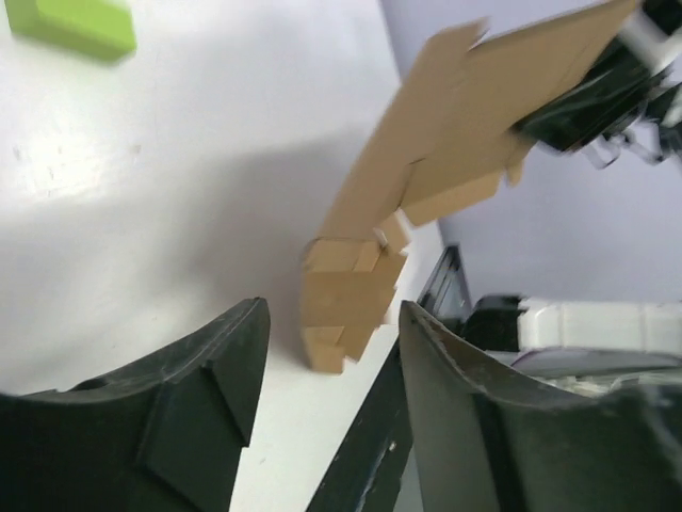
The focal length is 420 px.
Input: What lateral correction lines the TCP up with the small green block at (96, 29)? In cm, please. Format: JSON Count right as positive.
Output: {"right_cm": -12.6}
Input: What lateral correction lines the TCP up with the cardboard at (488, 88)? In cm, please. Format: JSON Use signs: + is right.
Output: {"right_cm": 9.9}
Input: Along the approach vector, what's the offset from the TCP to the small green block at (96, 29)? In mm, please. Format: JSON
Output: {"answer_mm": 143}
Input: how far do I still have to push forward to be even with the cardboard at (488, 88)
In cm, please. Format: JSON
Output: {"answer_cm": 18.8}
